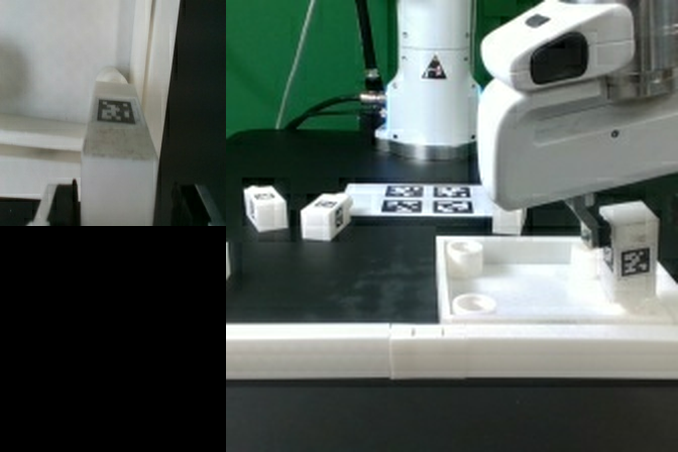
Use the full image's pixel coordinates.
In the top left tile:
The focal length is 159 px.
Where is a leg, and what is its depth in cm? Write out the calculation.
Position in the image: (117, 151)
Endpoints: (83, 147), (153, 147)
Size in pixels = 153 − 83 = 70 px
Real size ≈ 3.0 cm
Distance from the camera = focal length × real size ÷ size in pixels = 159 × 3.0 ÷ 70 = 6.8 cm
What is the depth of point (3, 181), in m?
0.126
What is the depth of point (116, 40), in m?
0.155
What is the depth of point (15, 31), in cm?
13.7
